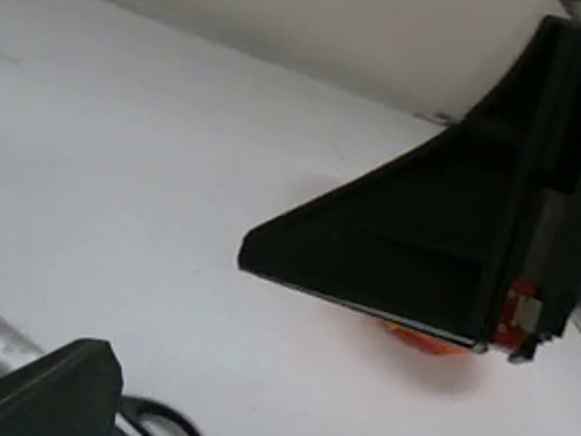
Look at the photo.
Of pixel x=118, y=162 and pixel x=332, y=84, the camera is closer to pixel x=118, y=162.
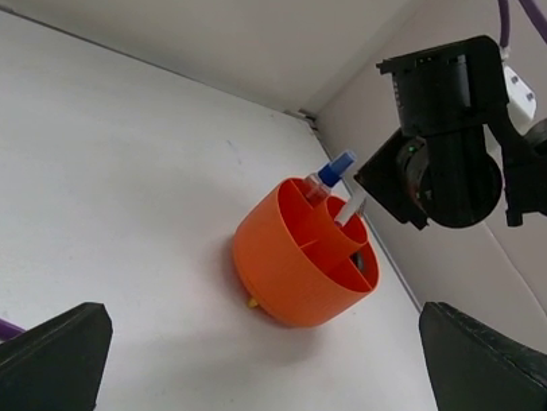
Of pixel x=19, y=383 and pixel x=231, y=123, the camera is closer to pixel x=19, y=383.
